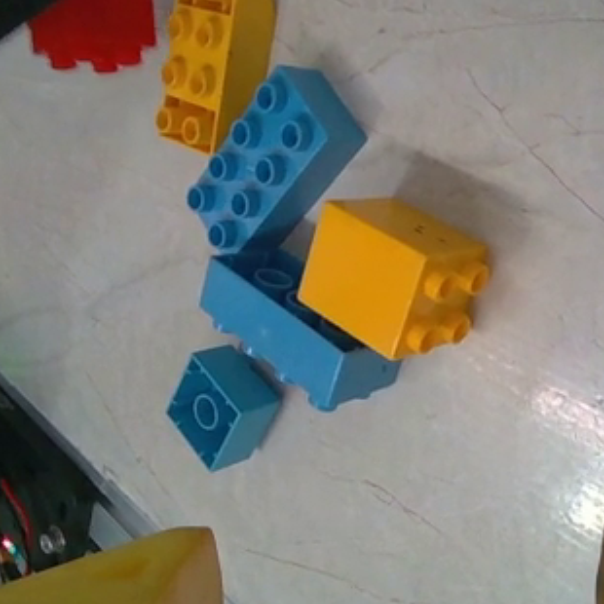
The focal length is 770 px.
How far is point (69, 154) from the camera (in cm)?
35.3
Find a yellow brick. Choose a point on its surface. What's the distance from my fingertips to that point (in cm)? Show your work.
Where the fingertips would meet: at (406, 568), depth ≈ 9.3 cm
Yellow brick: at (392, 275), depth ≈ 20.3 cm
Forward = object depth - fingertip depth = 20.3 - 9.3 = 11.0 cm
Right of the fingertips ≈ -0.2 cm
Down from the fingertips ≈ -3.6 cm
Distance = √(forward² + right² + down²) = √(11.0² + (-0.2)² + (-3.6)²) = 11.6 cm
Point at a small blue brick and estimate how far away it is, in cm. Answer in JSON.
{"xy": [293, 141], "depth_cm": 23.6}
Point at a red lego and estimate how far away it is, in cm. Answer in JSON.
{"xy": [102, 24], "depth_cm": 25.8}
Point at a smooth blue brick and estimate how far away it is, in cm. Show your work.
Position in the image: (250, 297)
Opposite edges: (221, 257), (359, 398)
Size in the image = √((359 - 221)² + (398 - 257)²) = 197 px
Actual size ≈ 6.6 cm
Depth = focal length × actual size / size in the image = 770 × 6.6 / 197 = 25.8 cm
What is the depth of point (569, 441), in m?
0.212
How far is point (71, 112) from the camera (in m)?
0.348
